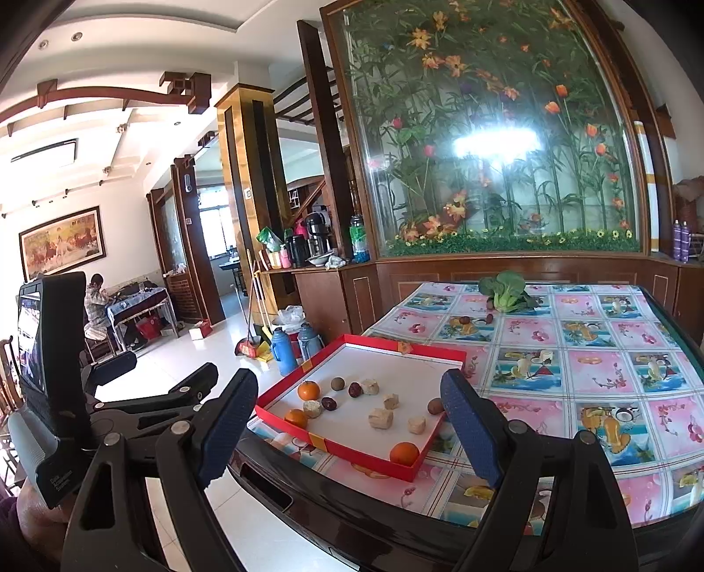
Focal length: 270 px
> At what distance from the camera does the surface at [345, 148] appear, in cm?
Approx. 182.2 centimeters.
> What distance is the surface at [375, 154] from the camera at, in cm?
Approx. 160.4 centimeters.
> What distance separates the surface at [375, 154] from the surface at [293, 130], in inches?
Approx. 128.6 inches.
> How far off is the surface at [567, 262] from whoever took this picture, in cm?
Approx. 109.8 centimeters.
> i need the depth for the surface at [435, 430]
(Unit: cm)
Approx. 29.0 centimeters.
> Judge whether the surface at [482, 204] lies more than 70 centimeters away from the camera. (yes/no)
Yes.
